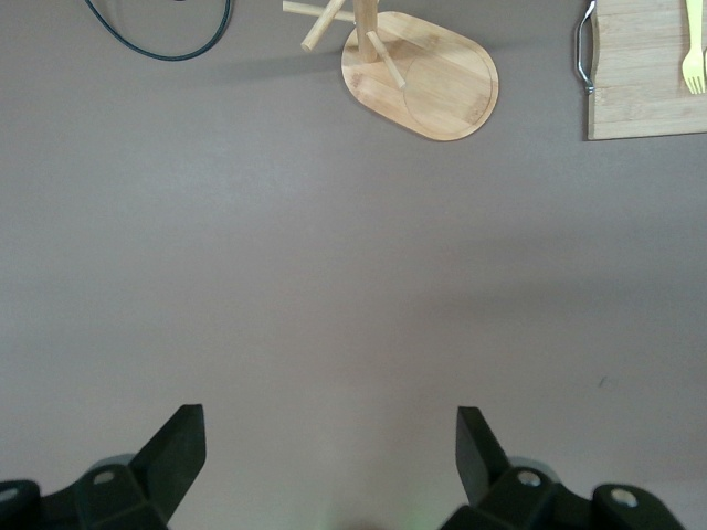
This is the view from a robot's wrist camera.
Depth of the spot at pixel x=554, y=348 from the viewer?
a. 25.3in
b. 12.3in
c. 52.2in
a
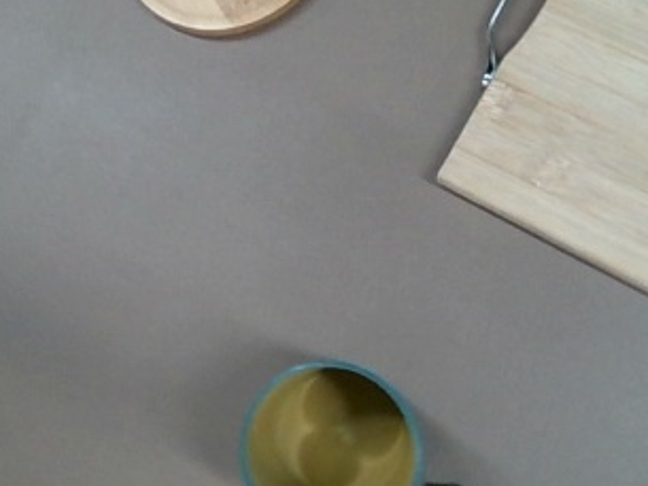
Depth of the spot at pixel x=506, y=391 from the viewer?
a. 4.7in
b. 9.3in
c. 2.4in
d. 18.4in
d
